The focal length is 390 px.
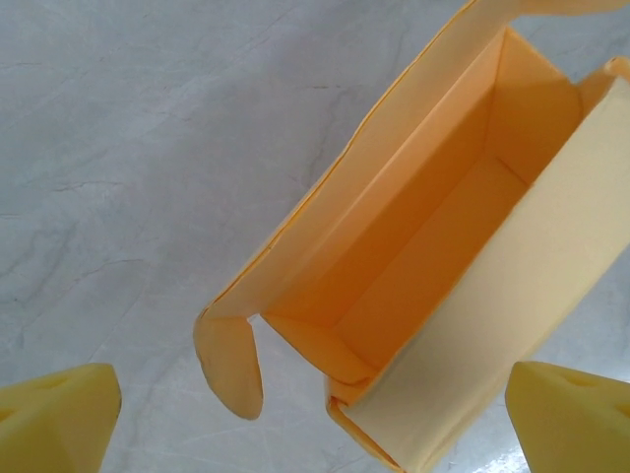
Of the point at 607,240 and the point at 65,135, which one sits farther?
the point at 65,135

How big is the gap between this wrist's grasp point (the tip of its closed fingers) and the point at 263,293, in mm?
43

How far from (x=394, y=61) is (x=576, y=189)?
161mm

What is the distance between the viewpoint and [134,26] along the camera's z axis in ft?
0.89

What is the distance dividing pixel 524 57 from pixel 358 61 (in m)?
0.12

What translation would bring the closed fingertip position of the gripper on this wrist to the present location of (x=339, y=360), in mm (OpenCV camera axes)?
(13, 20, 82)

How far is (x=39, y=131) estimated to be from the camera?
272mm

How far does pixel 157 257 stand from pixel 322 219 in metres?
0.16

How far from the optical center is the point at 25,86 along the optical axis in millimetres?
279

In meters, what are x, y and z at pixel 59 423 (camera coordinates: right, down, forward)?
(-0.048, 0.035, 0.073)

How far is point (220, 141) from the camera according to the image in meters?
0.25

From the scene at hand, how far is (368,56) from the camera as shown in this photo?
0.812ft

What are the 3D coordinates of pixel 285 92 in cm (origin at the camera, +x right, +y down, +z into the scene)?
(-1.5, -9.5, 25.2)

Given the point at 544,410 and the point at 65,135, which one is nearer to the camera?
the point at 544,410

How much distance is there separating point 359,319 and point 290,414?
0.228 feet

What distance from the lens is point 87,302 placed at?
0.25 meters

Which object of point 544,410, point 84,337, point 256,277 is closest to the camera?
point 544,410

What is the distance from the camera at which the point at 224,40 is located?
26.2 centimetres

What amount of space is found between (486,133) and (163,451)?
26.4 cm

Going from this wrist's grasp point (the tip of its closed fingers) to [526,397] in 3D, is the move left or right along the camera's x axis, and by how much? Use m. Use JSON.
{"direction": "right", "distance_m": 0.048}

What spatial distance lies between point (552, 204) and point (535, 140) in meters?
0.08

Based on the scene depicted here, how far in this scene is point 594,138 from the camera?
12.0 cm

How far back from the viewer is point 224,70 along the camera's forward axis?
259mm

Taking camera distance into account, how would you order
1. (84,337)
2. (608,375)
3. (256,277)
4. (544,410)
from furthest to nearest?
(84,337) > (608,375) > (256,277) > (544,410)

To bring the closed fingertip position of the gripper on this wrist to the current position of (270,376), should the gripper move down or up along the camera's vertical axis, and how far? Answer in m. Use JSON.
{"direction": "down", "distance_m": 0.048}

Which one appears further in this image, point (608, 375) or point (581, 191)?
point (608, 375)

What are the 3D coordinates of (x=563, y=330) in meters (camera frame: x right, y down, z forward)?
(0.142, 0.052, 0.214)
